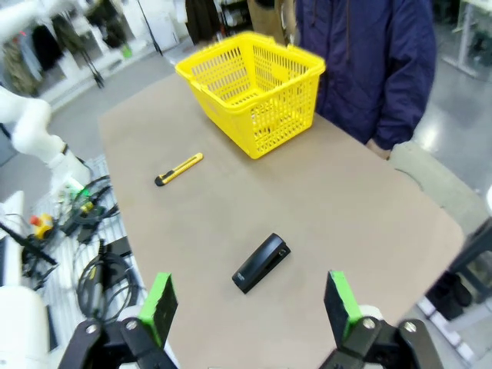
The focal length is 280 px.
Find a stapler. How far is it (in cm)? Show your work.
Location: (261, 264)
Opposite edges: (237, 286), (283, 241)
Apparent span = sqrt((283 - 237)^2 + (286 - 241)^2) = 64 px
Physical span ≈ 11.4 cm
Distance from the camera = focal length * physical span / apparent span = 280 * 11.4 / 64 = 49.9 cm
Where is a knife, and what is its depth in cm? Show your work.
Location: (178, 168)
Opposite edges: (155, 184), (203, 156)
Apparent span = sqrt((203 - 155)^2 + (184 - 156)^2) = 56 px
Physical span ≈ 14.6 cm
Distance from the camera = focal length * physical span / apparent span = 280 * 14.6 / 56 = 73.0 cm
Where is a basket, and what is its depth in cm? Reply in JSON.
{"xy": [254, 88], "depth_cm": 86.2}
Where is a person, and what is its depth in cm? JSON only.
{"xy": [361, 62], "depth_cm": 65.2}
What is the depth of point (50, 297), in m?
0.723
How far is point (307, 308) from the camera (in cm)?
44.5
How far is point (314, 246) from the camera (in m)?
0.515
